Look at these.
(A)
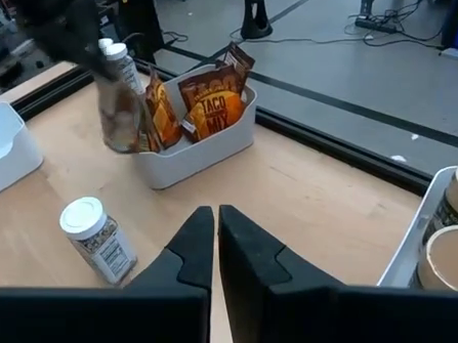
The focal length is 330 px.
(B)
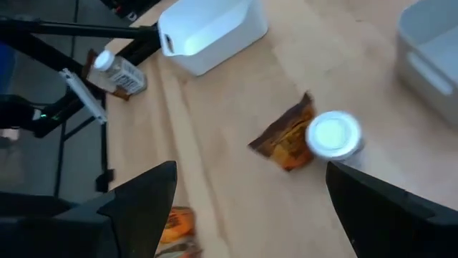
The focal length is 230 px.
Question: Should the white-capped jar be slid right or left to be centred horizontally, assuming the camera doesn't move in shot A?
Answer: right

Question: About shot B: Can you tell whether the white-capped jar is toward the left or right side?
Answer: left

